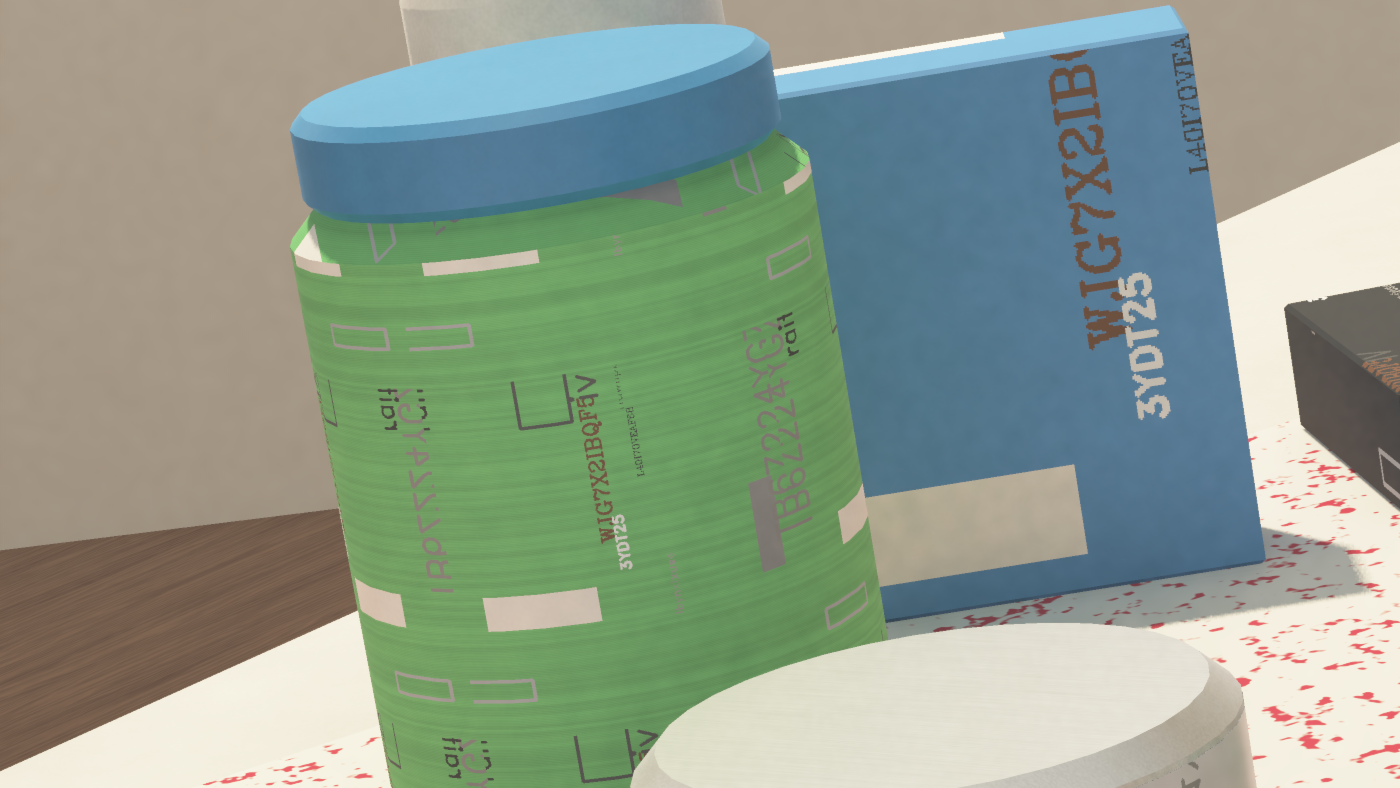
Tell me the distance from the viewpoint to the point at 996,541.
88cm
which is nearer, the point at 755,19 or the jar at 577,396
the jar at 577,396
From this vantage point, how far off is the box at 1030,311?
87cm
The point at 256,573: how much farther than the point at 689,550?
325cm
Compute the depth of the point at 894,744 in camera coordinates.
69cm
